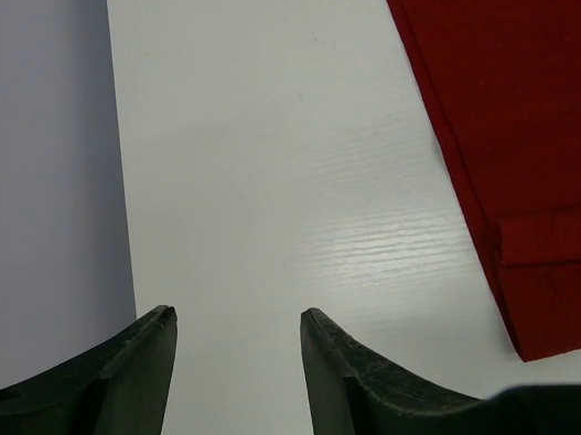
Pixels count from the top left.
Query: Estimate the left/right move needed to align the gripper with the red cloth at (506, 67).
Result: 160mm to the right.
